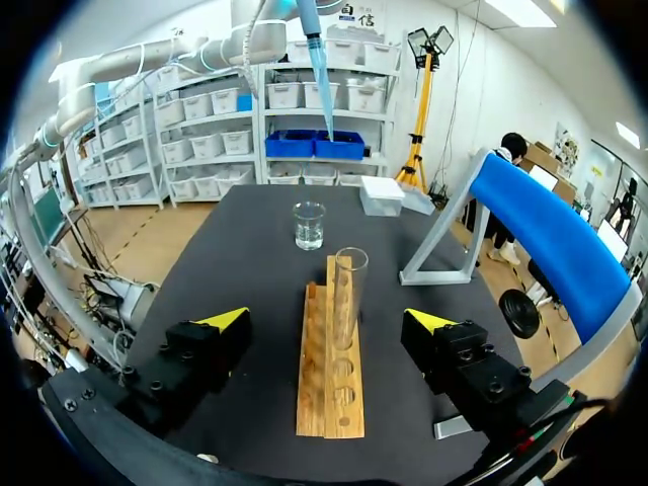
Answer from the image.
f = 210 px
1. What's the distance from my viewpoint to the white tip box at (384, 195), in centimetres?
53.8 centimetres
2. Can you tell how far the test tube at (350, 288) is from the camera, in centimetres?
13.7 centimetres
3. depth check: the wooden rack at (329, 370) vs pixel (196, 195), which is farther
pixel (196, 195)
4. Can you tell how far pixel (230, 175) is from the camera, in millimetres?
1901 millimetres
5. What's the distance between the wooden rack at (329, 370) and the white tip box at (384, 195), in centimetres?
45.4 centimetres
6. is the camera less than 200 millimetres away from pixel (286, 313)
no
